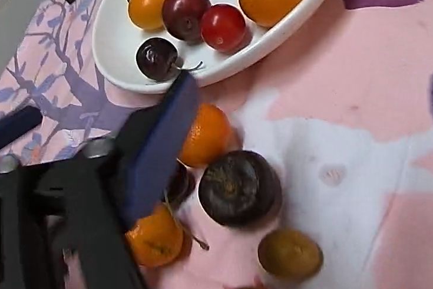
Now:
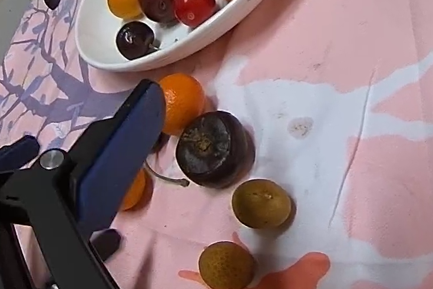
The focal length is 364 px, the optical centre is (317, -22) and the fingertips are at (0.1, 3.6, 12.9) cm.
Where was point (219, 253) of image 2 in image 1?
out of view
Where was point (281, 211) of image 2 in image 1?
[309, 263]
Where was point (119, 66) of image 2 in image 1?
[135, 88]
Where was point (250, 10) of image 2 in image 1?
[284, 39]
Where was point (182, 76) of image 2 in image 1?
[207, 109]
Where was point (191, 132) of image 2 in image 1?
[216, 171]
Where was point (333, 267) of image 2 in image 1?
out of view
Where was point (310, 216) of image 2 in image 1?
[338, 268]
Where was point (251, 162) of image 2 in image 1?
[278, 208]
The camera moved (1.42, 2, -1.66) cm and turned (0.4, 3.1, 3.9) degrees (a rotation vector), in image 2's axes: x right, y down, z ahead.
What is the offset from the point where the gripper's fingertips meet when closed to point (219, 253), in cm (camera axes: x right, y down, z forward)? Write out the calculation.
In image 1: out of view, so can't triangulate
Depth by eye: about 12.0 cm
Right of the camera: about -4.3 cm
Down from the camera: about 11.9 cm
From the fingertips = (right, down, depth) - fingertips = (-4.3, 11.9, 12.0) - (0.1, 3.6, 12.9) = (-4.4, 8.3, -0.9) cm
If I closed now, would that point be between the fingertips? no
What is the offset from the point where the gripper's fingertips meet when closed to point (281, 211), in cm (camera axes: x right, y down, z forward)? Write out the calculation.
In image 1: (309, 263)
Lens distortion: too large to triangulate
Depth by eye: about 13.3 cm
Right of the camera: about -1.5 cm
Down from the camera: about 10.0 cm
From the fingertips = (right, down, depth) - fingertips = (-1.5, 10.0, 13.3) - (0.1, 3.6, 12.9) = (-1.6, 6.4, 0.4) cm
If I closed now, would that point be between the fingertips? no
